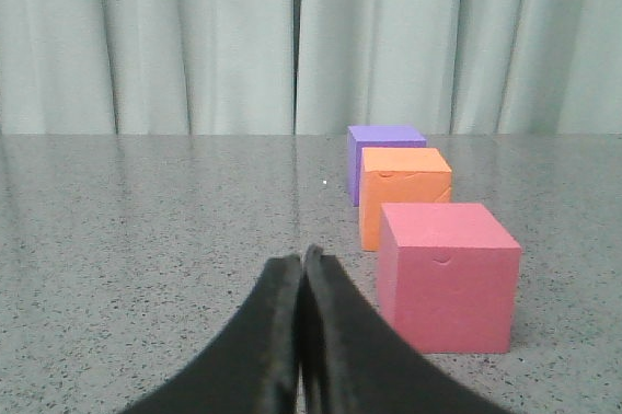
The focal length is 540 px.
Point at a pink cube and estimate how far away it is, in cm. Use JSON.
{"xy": [447, 256], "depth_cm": 26.1}
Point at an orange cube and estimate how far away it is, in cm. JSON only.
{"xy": [395, 174], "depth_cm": 37.2}
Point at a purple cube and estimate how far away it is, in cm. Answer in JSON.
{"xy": [361, 136], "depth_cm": 47.8}
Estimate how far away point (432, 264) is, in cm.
26.2
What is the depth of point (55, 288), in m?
0.342
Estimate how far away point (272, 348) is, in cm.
8.0
